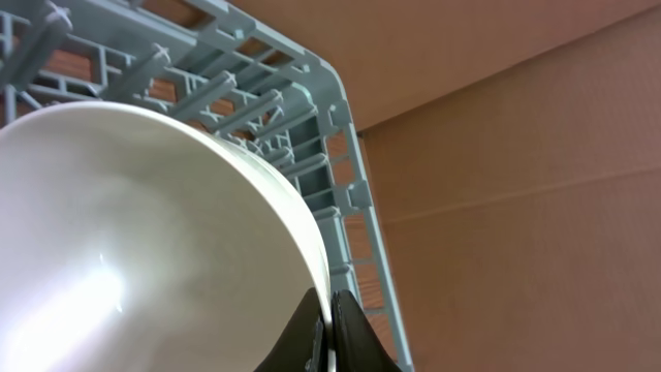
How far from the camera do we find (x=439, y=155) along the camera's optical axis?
0.56 metres

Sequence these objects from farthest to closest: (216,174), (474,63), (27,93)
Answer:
(474,63)
(27,93)
(216,174)

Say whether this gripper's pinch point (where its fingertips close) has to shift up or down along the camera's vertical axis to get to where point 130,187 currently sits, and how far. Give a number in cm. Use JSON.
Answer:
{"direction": "up", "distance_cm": 3.4}

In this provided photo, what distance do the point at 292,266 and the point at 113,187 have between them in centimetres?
6.7

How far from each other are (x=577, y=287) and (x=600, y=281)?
2.6 cm

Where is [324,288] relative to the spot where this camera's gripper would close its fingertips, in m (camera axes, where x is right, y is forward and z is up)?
(0.000, -0.014, 0.010)

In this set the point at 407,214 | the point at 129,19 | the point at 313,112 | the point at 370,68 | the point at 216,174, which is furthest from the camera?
the point at 407,214

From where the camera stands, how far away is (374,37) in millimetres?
367

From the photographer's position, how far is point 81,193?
0.11m

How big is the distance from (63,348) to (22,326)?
0.57 inches

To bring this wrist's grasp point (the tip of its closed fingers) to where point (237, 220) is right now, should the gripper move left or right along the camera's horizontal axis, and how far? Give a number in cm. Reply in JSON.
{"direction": "left", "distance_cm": 3.3}

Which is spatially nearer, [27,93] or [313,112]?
[27,93]

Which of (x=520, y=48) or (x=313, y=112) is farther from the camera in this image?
(x=520, y=48)

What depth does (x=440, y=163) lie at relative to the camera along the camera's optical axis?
1.816 ft

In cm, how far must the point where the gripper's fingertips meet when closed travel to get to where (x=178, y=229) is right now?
6.8

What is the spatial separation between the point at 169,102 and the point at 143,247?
19.8 cm

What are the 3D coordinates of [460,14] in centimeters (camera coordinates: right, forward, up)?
(14.3, 35.7, 18.2)

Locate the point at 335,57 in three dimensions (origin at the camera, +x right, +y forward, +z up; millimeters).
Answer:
(9, 384, 146)

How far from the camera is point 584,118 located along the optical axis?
0.45 meters

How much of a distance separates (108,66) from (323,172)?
0.741 feet

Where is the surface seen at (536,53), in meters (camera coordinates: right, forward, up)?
(0.294, 0.467, 0.185)

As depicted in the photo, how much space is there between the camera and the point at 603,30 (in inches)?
17.47

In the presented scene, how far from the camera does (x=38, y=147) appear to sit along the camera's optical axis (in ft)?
0.30

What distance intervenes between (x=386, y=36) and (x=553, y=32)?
0.755 ft

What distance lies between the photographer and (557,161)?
46.4 centimetres

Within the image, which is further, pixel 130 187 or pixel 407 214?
pixel 407 214

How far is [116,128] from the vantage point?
93 millimetres
